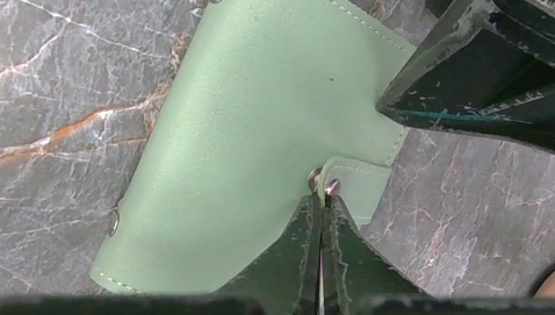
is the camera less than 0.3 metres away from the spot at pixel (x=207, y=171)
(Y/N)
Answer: Y
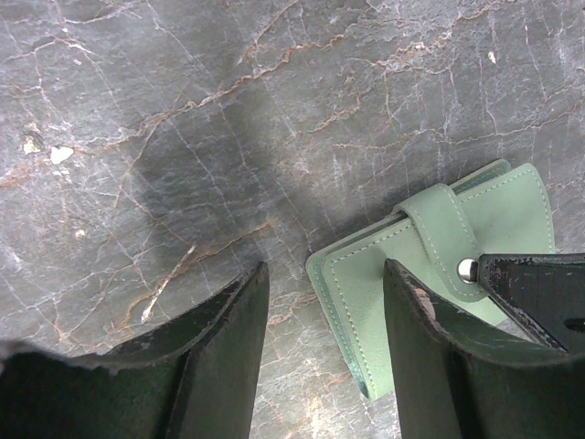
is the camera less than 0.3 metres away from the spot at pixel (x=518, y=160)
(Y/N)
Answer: Y
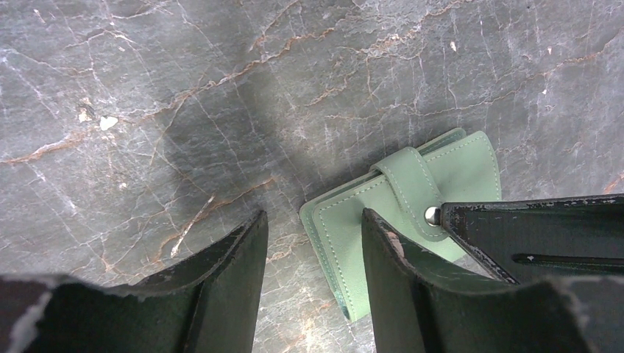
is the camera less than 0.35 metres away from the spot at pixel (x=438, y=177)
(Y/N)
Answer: Y
